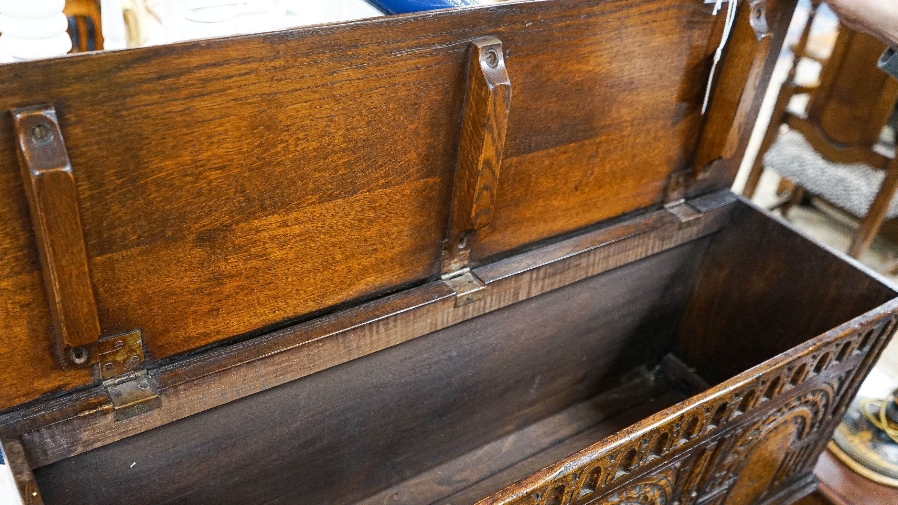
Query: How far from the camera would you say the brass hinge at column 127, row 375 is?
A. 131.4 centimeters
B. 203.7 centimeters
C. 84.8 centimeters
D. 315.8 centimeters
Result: C. 84.8 centimeters
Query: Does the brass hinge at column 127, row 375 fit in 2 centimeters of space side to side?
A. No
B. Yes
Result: A. No
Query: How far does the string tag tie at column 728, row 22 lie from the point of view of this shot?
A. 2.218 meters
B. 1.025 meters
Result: B. 1.025 meters
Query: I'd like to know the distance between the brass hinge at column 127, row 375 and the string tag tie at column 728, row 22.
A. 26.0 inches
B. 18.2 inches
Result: A. 26.0 inches
